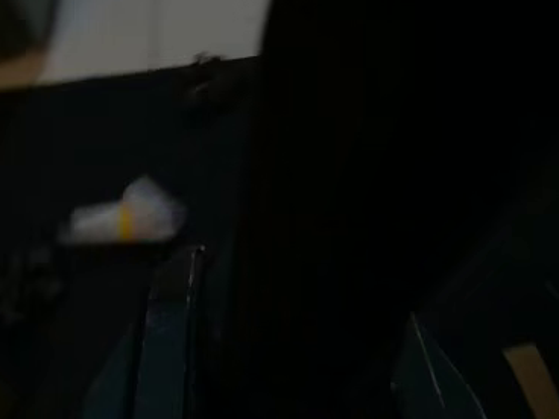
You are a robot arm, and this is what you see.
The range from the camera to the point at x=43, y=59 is 98 cm.
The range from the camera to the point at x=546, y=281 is 74 cm.
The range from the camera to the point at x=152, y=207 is 76 cm.
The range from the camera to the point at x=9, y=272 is 72 cm.
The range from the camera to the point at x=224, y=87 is 87 cm.
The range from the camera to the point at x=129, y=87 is 93 cm.
